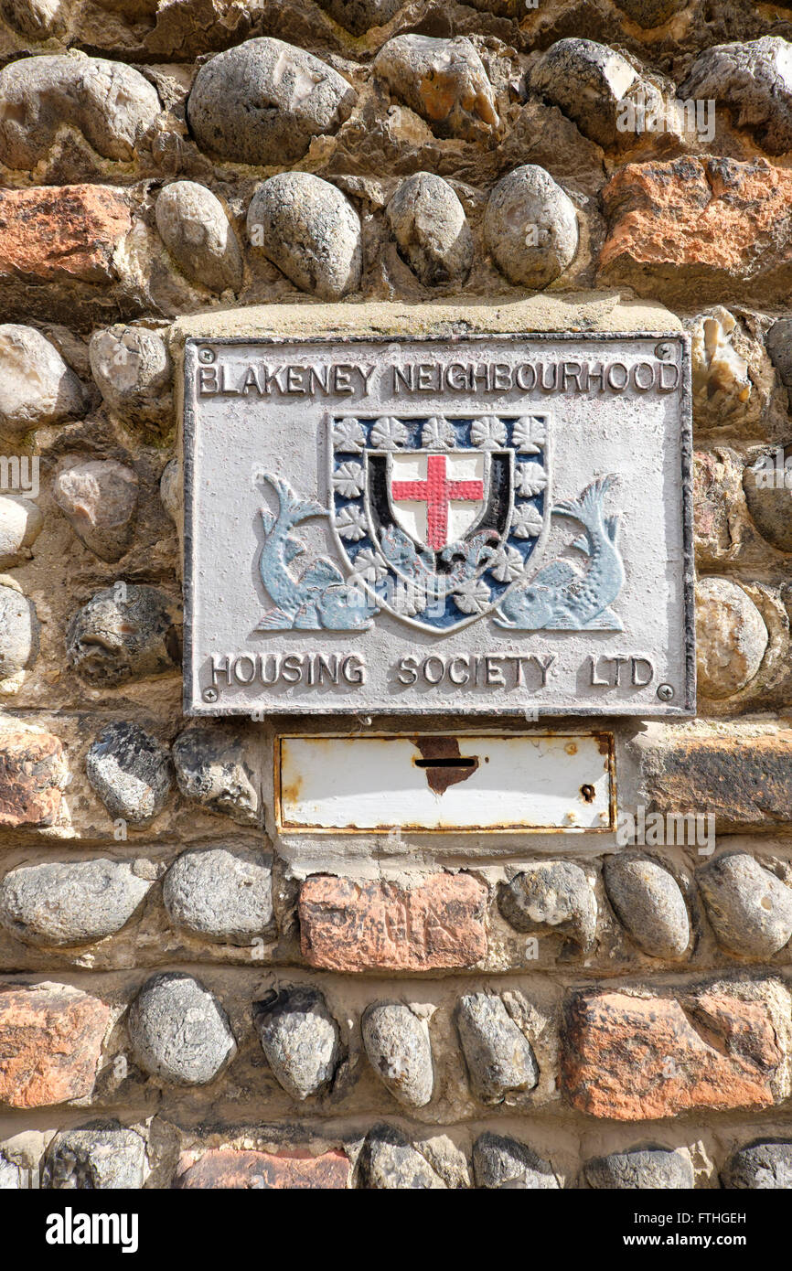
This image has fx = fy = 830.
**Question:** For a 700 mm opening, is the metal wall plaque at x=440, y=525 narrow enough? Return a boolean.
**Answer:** true

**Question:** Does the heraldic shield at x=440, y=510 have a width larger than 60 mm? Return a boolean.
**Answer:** true

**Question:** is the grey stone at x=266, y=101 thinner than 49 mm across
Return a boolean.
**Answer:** false

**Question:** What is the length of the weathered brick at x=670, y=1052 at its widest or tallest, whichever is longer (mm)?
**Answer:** Roughly 128 mm.

